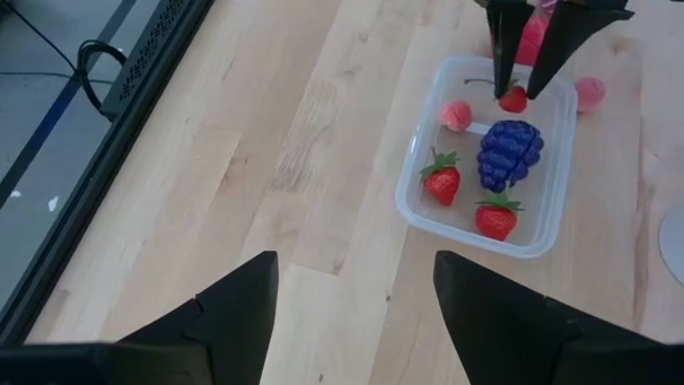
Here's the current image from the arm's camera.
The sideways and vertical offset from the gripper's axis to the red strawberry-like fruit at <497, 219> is 129 millimeters to the right and 55 millimeters down.
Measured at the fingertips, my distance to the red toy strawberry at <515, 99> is 261 millimeters.
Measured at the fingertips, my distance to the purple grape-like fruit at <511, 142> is 257 millimeters.
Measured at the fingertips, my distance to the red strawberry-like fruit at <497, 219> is 229 millimeters.
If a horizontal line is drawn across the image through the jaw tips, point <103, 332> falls below it.
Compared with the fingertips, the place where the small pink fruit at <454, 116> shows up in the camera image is higher.
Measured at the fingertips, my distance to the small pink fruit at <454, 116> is 278 millimeters.
